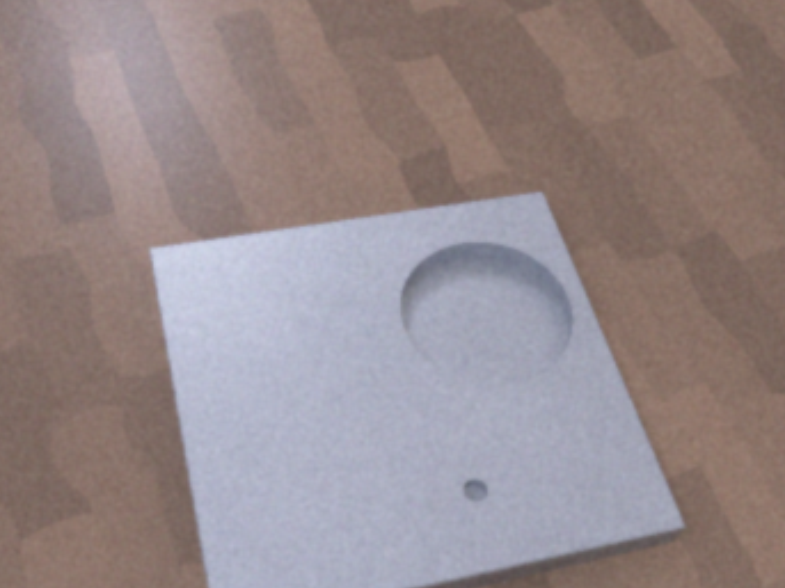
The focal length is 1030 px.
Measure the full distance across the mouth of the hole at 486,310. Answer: around 0.054 metres
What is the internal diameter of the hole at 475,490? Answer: around 0.007 metres
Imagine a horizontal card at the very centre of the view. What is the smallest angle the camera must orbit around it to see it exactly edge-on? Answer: around 54 degrees
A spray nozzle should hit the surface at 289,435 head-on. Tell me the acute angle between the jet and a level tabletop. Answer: around 90 degrees
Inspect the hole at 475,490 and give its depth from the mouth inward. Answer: around 0.004 metres
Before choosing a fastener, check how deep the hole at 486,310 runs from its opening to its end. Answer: around 0.007 metres
